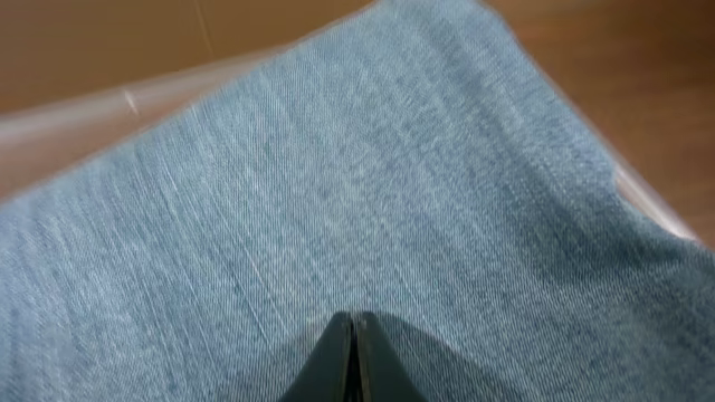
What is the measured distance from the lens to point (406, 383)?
6.0cm

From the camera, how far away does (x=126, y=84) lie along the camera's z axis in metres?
0.287

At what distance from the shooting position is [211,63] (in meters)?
0.300

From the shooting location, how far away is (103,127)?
28.7cm

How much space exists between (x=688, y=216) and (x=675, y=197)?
1.7 cm

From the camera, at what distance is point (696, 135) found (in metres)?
0.320

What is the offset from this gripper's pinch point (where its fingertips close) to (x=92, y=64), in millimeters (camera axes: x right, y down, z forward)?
(-197, -136, 170)

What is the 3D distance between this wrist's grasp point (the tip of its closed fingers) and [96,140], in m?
0.289

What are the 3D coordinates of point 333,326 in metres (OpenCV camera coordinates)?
(-0.006, 0.028, 0.083)

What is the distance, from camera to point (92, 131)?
11.24 inches

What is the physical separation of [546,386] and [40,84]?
1.164ft

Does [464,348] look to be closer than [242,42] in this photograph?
Yes

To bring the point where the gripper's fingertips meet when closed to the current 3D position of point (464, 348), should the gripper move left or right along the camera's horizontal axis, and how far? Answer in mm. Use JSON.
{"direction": "right", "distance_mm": 27}

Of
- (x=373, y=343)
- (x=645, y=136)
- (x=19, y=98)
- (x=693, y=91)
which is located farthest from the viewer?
(x=693, y=91)

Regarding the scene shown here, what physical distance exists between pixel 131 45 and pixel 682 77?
49.7 cm

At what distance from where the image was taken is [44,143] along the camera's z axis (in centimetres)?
27.8

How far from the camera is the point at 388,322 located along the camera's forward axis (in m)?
0.091

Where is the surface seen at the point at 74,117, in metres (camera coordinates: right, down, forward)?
(-0.227, -0.067, 0.286)

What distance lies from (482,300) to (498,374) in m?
0.017

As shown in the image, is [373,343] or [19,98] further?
[19,98]

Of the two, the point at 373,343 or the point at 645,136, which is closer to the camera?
the point at 373,343

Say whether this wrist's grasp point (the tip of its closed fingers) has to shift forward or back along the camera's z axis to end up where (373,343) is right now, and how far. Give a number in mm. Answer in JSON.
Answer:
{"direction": "back", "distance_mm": 21}

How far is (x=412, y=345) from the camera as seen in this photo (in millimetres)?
88

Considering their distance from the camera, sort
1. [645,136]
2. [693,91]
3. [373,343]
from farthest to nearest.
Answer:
1. [693,91]
2. [645,136]
3. [373,343]

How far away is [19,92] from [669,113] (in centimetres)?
54.0

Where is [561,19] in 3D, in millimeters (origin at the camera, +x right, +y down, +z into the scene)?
(219, -198, 389)
